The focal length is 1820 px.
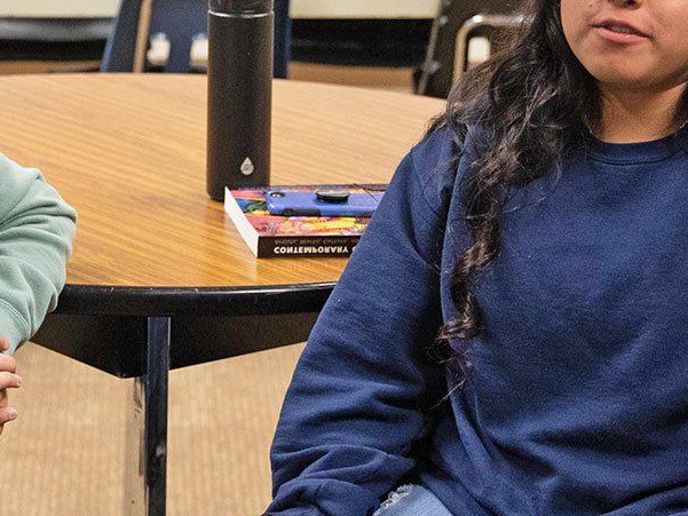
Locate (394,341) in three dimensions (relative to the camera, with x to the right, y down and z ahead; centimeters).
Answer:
(5, 8, 170)

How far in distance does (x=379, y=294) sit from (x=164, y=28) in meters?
1.82

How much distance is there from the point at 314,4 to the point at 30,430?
1.03 metres

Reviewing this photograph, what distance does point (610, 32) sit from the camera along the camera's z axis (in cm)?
163

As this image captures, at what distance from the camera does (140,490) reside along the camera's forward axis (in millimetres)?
2112

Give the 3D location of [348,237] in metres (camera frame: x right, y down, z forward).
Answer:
(0.00, -0.02, 1.96)

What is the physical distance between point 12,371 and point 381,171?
68 cm

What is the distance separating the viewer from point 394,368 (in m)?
1.70

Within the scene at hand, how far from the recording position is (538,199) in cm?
166

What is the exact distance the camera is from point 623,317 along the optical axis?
1613mm

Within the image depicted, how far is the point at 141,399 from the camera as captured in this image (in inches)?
85.9

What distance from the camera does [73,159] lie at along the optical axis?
7.51 feet

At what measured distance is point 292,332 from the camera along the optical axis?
2014mm

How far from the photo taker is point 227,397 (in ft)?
11.6

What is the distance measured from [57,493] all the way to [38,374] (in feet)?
2.05

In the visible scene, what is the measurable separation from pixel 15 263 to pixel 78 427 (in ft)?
5.31

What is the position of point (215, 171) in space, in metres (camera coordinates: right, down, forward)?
(-0.15, -0.10, 2.14)

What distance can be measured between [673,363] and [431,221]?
0.26 m
